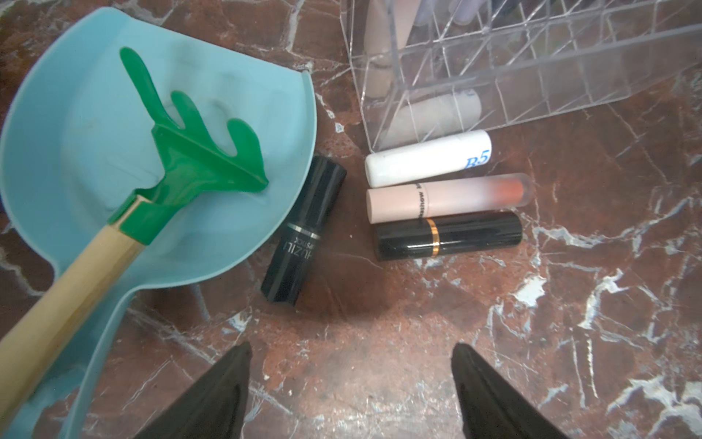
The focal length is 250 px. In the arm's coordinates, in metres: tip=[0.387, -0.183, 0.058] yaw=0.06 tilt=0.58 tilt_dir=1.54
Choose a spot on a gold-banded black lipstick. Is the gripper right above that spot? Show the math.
Gold-banded black lipstick: pixel (447, 236)
Going straight down, the gripper lands at: (345, 320)
Error right in the image: about 0.054 m
Error up in the image: about 0.046 m
Image right, in the arm's axes = (cos(yaw), sin(yaw)) = (cos(0.06), sin(0.06)) = (0.998, 0.060)
Image up, in the arm's axes = (-sin(yaw), cos(yaw)) = (-0.060, 0.998)
Move = error right * image right + error up * image up = 0.054 * (0.998, 0.060) + 0.046 * (-0.060, 0.998) = (0.051, 0.049) m
Target = tip + move = (0.387, -0.183) + (0.051, 0.049) = (0.438, -0.134) m
Length of the move = sqrt(0.051^2 + 0.049^2) = 0.071 m
Lined up (within 0.02 m)? 0.071 >= 0.02, so no
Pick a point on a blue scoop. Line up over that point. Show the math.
Blue scoop: pixel (95, 114)
Going straight down, the gripper lands at: (345, 320)
Error right in the image: about -0.144 m
Error up in the image: about 0.112 m
Image right, in the arm's axes = (cos(yaw), sin(yaw)) = (cos(0.06), sin(0.06)) = (0.998, 0.060)
Image up, in the arm's axes = (-sin(yaw), cos(yaw)) = (-0.060, 0.998)
Move = error right * image right + error up * image up = -0.144 * (0.998, 0.060) + 0.112 * (-0.060, 0.998) = (-0.150, 0.103) m
Target = tip + move = (0.387, -0.183) + (-0.150, 0.103) = (0.237, -0.080) m
Length of the move = sqrt((-0.150)^2 + 0.103^2) = 0.182 m
Lined up to begin with (within 0.02 m)? 0.182 >= 0.02, so no
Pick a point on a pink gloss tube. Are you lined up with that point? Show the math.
Pink gloss tube: pixel (447, 201)
Going straight down, the gripper lands at: (345, 320)
Error right in the image: about 0.055 m
Error up in the image: about 0.063 m
Image right, in the arm's axes = (cos(yaw), sin(yaw)) = (cos(0.06), sin(0.06)) = (0.998, 0.060)
Image up, in the arm's axes = (-sin(yaw), cos(yaw)) = (-0.060, 0.998)
Move = error right * image right + error up * image up = 0.055 * (0.998, 0.060) + 0.063 * (-0.060, 0.998) = (0.051, 0.066) m
Target = tip + move = (0.387, -0.183) + (0.051, 0.066) = (0.438, -0.117) m
Length of the move = sqrt(0.051^2 + 0.066^2) = 0.083 m
Lined up (within 0.02 m)? 0.083 >= 0.02, so no
